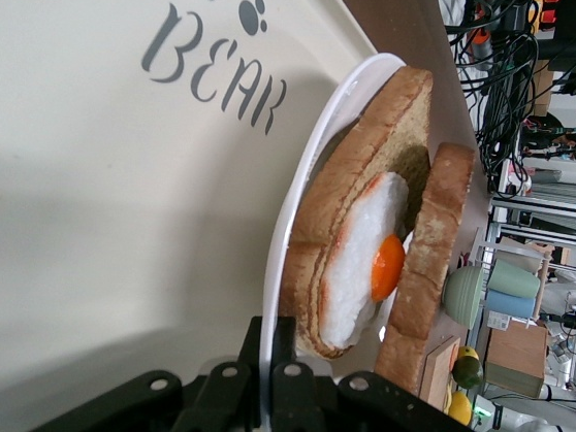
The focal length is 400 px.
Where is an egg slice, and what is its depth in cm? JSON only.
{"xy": [362, 269], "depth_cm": 18.1}
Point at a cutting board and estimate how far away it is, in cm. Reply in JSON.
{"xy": [436, 377], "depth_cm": 73.0}
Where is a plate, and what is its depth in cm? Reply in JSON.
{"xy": [365, 80], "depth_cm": 17.8}
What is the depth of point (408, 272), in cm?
17.7
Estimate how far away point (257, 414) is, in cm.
13.0
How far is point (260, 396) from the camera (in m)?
0.129
